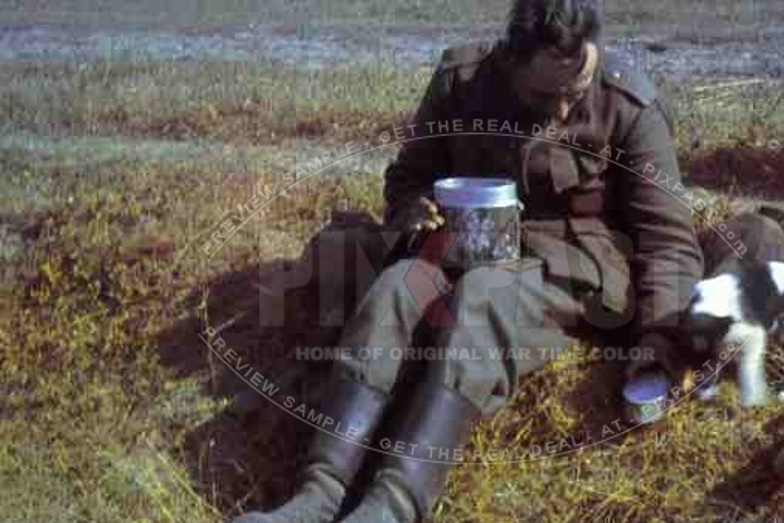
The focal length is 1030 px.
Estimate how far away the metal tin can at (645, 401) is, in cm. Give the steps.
Endpoints: (645, 372), (645, 424)
Physical size ≈ 16.7 cm
Apparent size = 424 − 372 = 52 px
Depth = focal length × physical size ÷ apparent size = 1030 × 16.7 ÷ 52 = 330.8 cm
